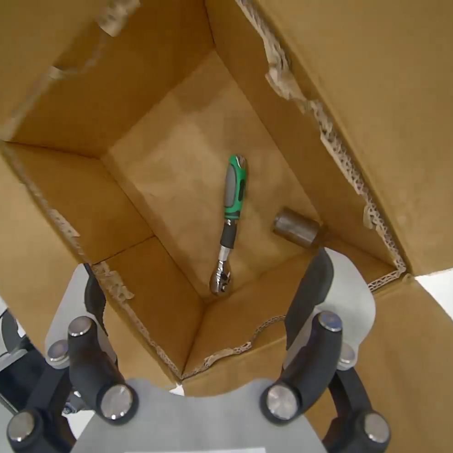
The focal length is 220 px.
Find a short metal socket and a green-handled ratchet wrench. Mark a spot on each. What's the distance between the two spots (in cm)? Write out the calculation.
Short metal socket: pixel (295, 227), depth ~ 28.1 cm
Green-handled ratchet wrench: pixel (229, 219), depth ~ 30.7 cm
Difference in the image plane ~ 8.4 cm
Depth difference = 30.7 - 28.1 = 2.6 cm
Distance = sqrt(difference in the image plane**2 + depth difference**2) = sqrt(8.4**2 + 2.6**2) = 8.8 cm
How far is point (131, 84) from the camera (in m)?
0.236
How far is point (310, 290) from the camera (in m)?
0.093
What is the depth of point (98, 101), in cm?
22.8
